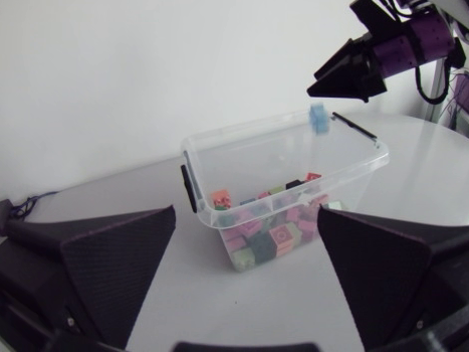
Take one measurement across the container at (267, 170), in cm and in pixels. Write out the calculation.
Real size ≈ 22.6 cm
Edge pixels: (269, 117), (310, 240)
Size in pixels = √((310 - 269)² + (240 - 117)²) = 130 px
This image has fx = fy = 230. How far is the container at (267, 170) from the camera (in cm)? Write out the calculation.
Distance from the camera = focal length × real size / size in pixels = 230 × 22.6 / 130 = 40.0 cm
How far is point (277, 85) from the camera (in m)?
0.669
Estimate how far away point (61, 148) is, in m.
0.484
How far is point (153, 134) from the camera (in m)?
0.589
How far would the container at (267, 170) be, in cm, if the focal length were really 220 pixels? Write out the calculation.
Distance from the camera = focal length × real size / size in pixels = 220 × 22.6 / 130 = 38.2 cm
